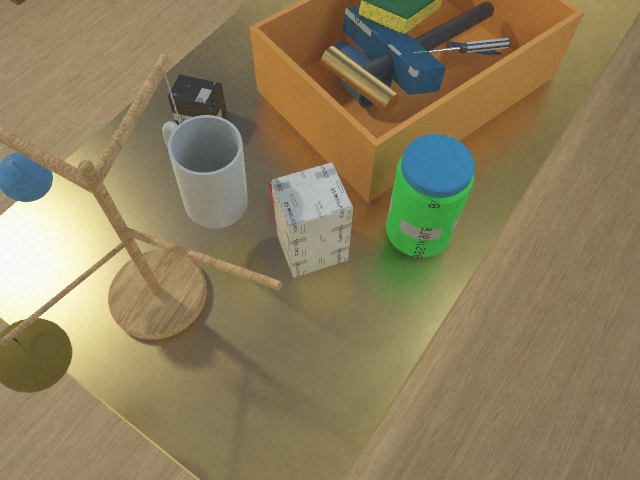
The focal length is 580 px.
In camera coordinates, the jar near (429,194) has a depth of 0.622 m.
Measured in 3D, the distance from the spot at (448,245) to the hammer near (386,64) is 0.246 m.
The distance from the camera to the hammer near (386,64) comes out to 0.741 m.
The real-world distance between the spot at (420,189) and the jar near (429,194) is approximately 0.011 m.
